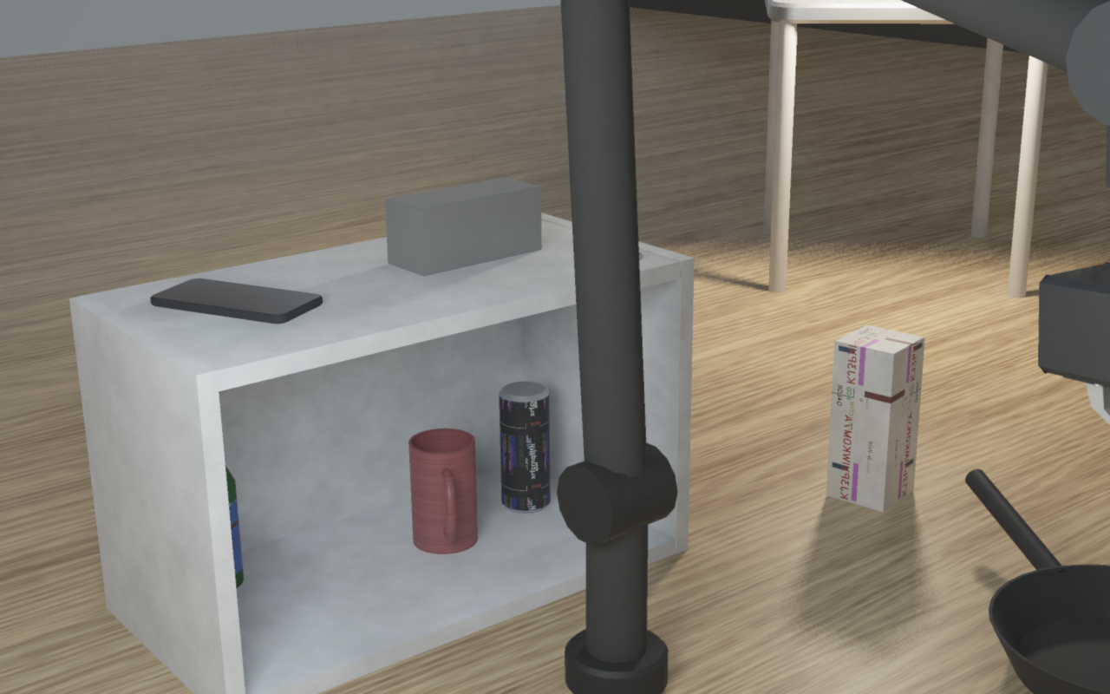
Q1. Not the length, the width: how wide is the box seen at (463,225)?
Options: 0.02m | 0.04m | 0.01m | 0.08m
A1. 0.08m

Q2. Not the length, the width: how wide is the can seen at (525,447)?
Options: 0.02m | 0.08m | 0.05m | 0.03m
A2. 0.05m

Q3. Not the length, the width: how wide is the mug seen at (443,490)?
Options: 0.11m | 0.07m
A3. 0.07m

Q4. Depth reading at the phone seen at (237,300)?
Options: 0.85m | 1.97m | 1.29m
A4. 1.29m

